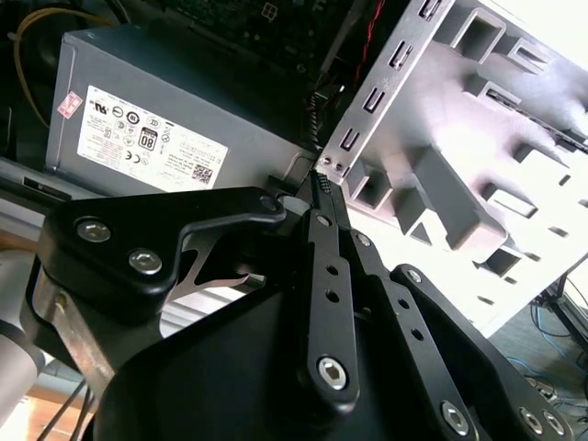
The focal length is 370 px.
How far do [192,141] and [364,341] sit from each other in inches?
5.95

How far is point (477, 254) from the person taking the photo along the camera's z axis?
0.811ft

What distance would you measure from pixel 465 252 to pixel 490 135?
157mm

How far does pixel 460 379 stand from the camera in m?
0.093

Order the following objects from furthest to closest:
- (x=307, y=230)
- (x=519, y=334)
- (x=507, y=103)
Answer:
1. (x=519, y=334)
2. (x=507, y=103)
3. (x=307, y=230)

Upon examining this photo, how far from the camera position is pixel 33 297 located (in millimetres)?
84

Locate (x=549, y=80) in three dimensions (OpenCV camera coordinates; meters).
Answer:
(0.225, -0.120, 0.315)

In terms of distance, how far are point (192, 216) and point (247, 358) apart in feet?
0.136

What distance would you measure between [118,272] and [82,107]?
0.160m

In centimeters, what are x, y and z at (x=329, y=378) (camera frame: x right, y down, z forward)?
(0.6, 2.8, 6.4)

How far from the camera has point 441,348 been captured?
0.100 metres

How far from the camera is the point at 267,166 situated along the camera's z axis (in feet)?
0.673

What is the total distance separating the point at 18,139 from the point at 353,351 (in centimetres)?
26.3

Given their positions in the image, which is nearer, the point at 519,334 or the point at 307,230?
the point at 307,230

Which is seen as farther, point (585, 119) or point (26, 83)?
point (585, 119)

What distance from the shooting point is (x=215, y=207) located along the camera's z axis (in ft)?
0.337

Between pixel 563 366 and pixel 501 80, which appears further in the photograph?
pixel 563 366

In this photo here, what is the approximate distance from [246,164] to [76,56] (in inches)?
3.90

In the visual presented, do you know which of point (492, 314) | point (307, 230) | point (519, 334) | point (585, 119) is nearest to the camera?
point (307, 230)

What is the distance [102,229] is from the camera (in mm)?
78

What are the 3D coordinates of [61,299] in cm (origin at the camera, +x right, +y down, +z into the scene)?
(-4.9, 1.7, 7.6)

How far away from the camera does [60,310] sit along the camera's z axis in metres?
0.077

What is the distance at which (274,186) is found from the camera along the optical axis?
20.6cm
